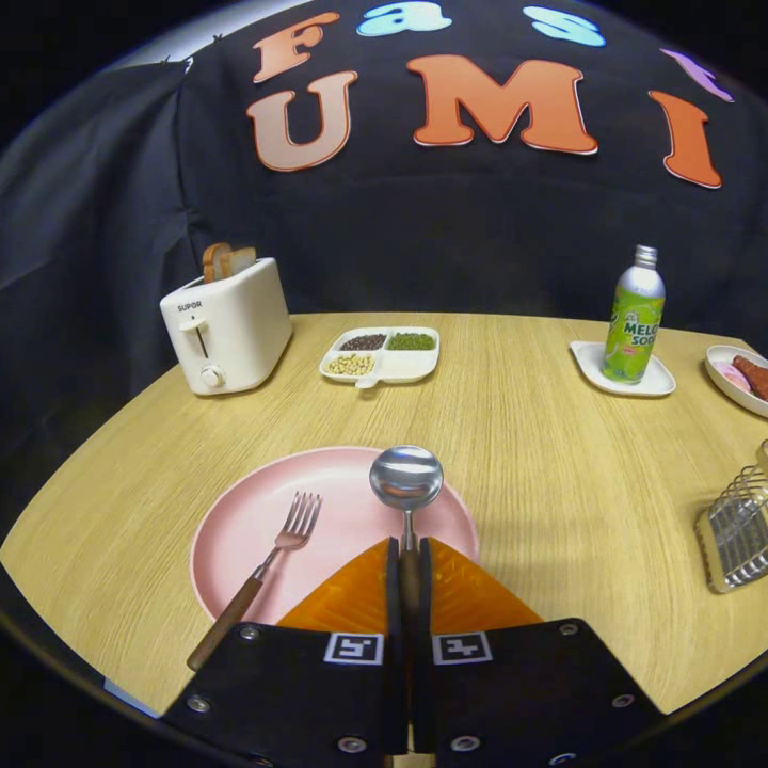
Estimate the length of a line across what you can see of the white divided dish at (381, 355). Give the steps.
True size ≈ 16.4 cm
Opposite edges: (323, 360), (439, 354)
Size in pixels = √((439 − 323)² + (360 − 354)²) = 116 px
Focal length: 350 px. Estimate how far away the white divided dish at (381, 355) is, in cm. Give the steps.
Depth = focal length × true size / size in pixels = 350 × 16.4 / 116 = 49.5 cm
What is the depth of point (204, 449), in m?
0.344
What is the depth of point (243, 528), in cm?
23.9
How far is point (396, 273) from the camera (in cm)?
71.5
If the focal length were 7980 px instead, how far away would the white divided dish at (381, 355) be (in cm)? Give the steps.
Depth = focal length × true size / size in pixels = 7980 × 16.4 / 116 = 1128.2 cm
